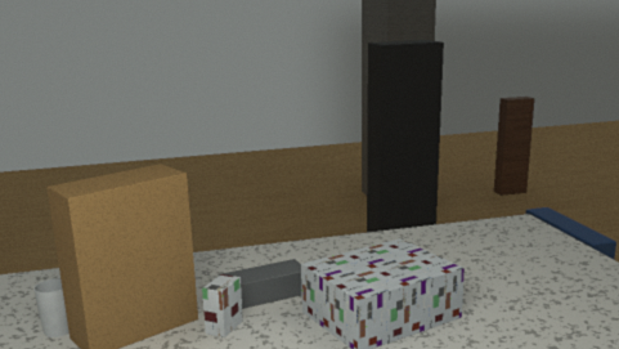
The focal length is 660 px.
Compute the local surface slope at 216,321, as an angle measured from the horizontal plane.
90 deg
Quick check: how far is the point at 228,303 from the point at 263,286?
11.2cm
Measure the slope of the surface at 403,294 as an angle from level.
89 deg
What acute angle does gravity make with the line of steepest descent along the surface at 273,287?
0 deg
